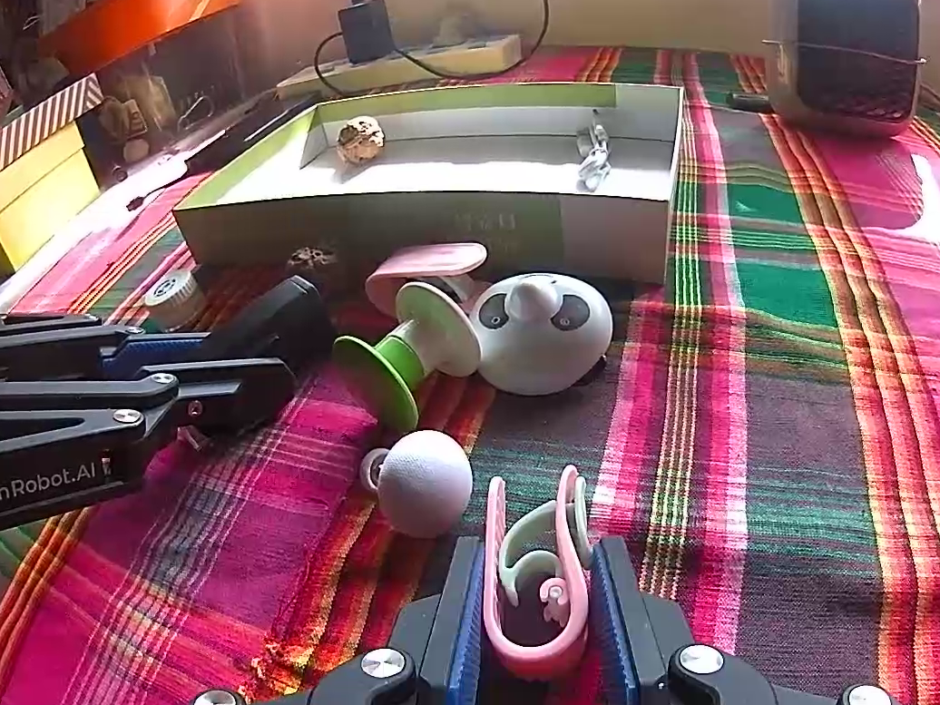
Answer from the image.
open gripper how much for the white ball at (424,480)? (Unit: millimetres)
24 millimetres
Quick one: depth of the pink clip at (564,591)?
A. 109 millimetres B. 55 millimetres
A
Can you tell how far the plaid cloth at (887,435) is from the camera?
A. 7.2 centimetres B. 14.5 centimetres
B
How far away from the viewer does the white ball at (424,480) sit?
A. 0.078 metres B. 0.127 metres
B
